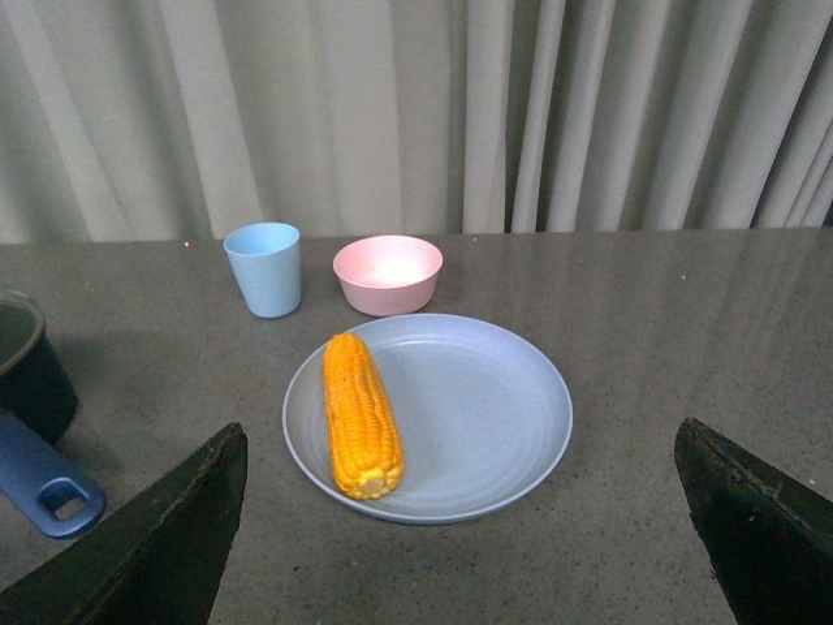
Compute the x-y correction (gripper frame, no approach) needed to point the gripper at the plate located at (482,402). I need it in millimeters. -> It's 45 mm right and 203 mm down in the gripper's frame.
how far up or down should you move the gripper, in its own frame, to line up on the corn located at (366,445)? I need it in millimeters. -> The up/down offset of the corn located at (366,445) from the tool axis, in the tool frame, is 172 mm down.
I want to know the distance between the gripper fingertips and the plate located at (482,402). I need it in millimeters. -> Estimated at 332 mm.
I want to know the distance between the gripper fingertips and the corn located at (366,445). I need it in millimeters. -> Estimated at 250 mm.
